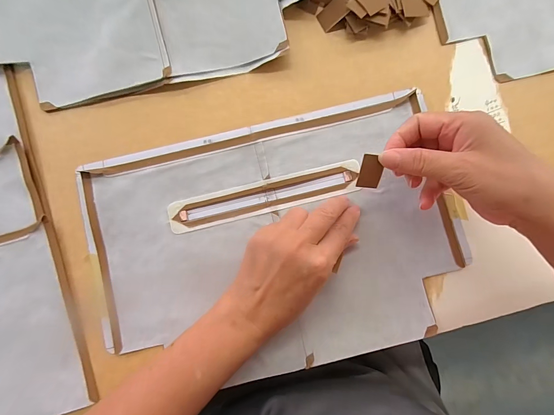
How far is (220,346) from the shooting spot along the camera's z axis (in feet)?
0.786

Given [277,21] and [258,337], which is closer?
[258,337]

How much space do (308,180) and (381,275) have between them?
0.405 ft

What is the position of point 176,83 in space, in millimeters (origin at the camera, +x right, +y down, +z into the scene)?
(-105, -129, 310)

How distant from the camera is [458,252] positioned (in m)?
0.303

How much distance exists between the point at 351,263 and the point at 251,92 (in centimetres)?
20.9

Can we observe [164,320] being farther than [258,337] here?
Yes

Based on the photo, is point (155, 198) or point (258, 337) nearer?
point (258, 337)

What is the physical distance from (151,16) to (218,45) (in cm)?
7.5

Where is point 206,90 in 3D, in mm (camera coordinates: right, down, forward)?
(-74, -124, 315)

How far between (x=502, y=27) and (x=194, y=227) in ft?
1.282

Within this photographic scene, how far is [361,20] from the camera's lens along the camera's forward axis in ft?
1.000

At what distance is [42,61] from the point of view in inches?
12.27

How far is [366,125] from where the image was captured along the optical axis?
0.314 m

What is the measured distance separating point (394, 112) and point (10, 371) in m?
0.462

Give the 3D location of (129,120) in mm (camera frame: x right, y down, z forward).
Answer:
(-153, -91, 311)

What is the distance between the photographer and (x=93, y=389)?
0.953ft

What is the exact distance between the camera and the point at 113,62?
1.024 ft

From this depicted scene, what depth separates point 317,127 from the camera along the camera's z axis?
1.028ft

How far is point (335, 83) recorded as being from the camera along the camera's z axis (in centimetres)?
31.9

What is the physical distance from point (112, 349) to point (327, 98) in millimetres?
335
